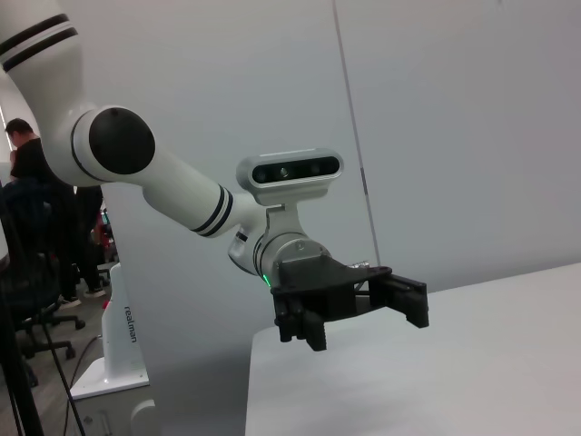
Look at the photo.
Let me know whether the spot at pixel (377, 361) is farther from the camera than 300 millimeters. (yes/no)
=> Yes.
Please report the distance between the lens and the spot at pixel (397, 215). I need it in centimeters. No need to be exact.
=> 88 centimeters.
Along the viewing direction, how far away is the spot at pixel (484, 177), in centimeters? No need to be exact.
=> 87 centimeters.
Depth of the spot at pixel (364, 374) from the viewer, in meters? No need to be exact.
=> 0.64 meters.
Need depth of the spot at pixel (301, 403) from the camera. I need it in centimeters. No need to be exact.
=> 60 centimeters.
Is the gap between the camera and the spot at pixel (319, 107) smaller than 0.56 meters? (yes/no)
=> No.
